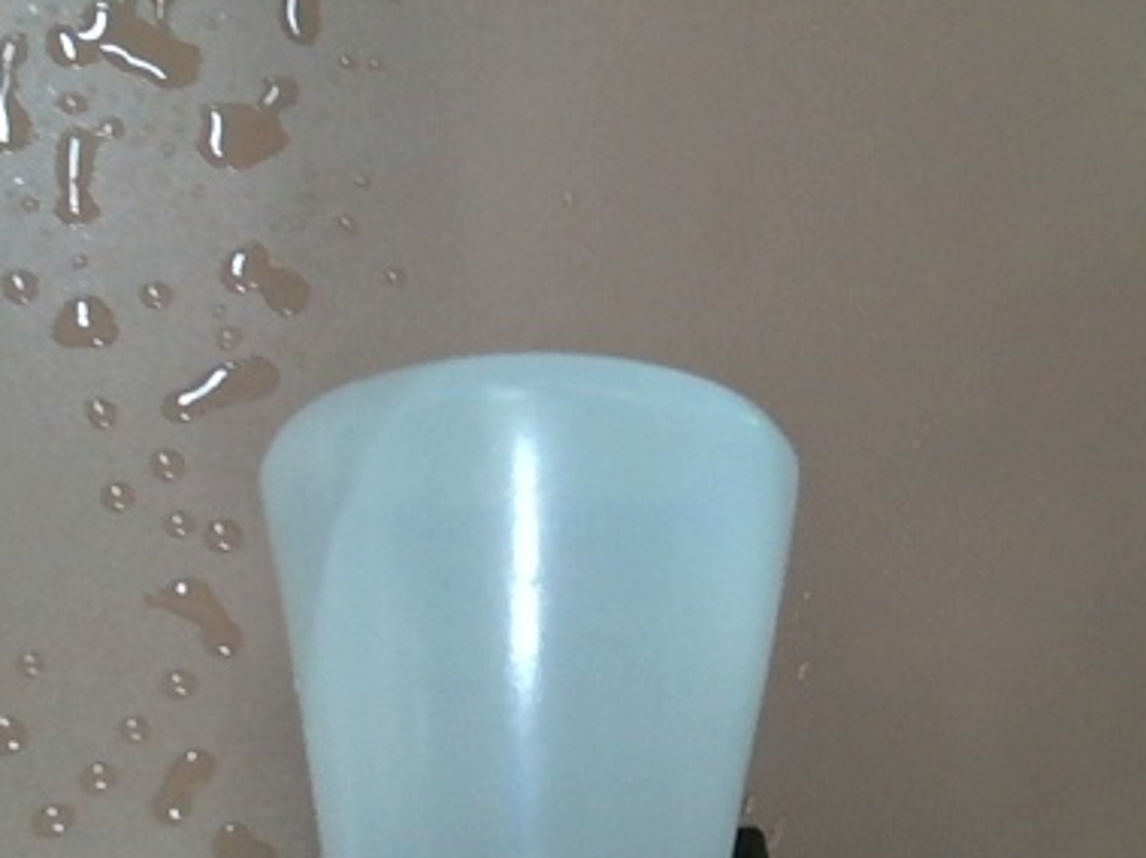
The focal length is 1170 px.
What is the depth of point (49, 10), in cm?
32.2
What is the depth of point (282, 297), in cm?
34.7
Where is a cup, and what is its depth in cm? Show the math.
Pixel: (530, 545)
Edge pixels: (309, 765), (745, 765)
Size in pixels = 745 - 309 = 436 px
Actual size: about 5.1 cm
Distance from the camera = focal length * actual size / size in pixels = 1170 * 5.1 / 436 = 13.7 cm
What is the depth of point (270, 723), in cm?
35.7
